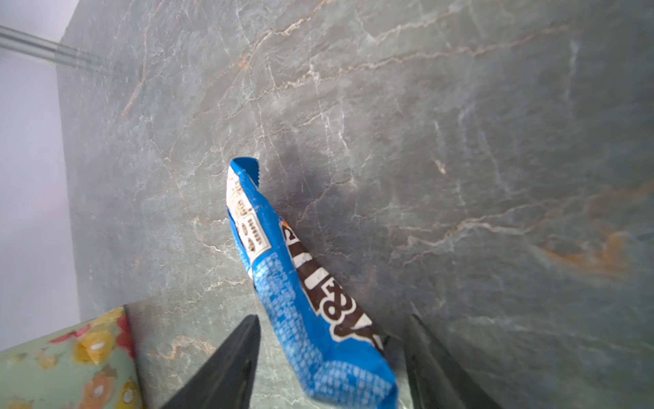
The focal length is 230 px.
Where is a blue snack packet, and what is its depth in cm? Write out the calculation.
Position in the image: (294, 282)
Edges: (265, 309), (331, 275)
Apparent size = √((331 − 265)² + (309 − 275)²) = 74 px
True size ≈ 3.0 cm
Depth = focal length × true size / apparent size = 230 × 3.0 / 74 = 9.3 cm
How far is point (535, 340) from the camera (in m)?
0.07
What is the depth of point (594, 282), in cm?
6.7
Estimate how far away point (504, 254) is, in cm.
7.8
